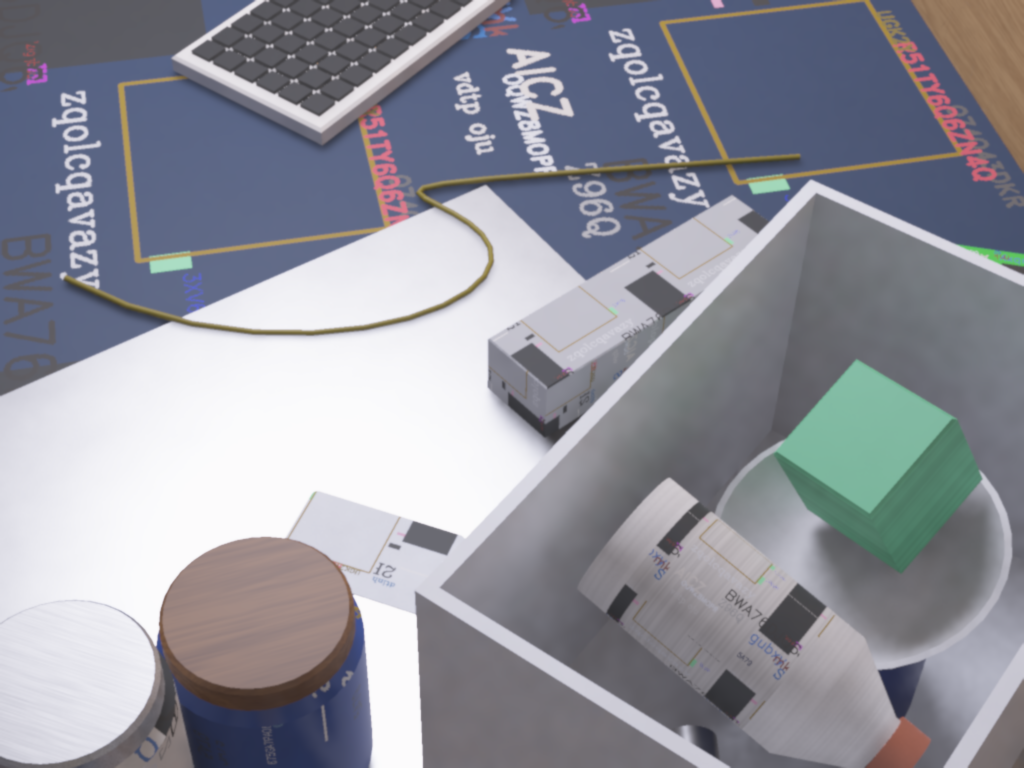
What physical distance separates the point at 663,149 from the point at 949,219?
18.4cm

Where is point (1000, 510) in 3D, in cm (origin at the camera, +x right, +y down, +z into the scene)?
(20.8, 5.4, 72.7)

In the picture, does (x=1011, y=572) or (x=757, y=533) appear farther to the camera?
(x=1011, y=572)

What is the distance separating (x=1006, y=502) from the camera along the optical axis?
2.783 ft

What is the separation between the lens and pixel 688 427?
2.637 feet

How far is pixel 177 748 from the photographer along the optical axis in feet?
2.148

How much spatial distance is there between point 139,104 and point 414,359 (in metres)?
0.298

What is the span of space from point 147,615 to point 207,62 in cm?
43.6

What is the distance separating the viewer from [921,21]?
119.6 centimetres

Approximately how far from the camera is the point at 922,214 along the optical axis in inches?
41.54

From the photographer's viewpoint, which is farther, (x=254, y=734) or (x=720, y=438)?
(x=720, y=438)

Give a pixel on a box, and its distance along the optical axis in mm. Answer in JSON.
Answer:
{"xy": [611, 319], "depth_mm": 928}

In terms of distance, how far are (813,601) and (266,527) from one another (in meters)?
0.323

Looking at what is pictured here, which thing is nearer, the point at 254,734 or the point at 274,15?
the point at 254,734

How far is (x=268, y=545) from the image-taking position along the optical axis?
0.730m

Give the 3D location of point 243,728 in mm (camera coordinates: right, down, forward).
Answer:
(-109, 139, 692)

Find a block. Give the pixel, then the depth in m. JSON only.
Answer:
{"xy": [880, 465], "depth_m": 0.695}

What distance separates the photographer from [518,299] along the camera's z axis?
0.995 m

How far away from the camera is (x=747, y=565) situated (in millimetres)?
660
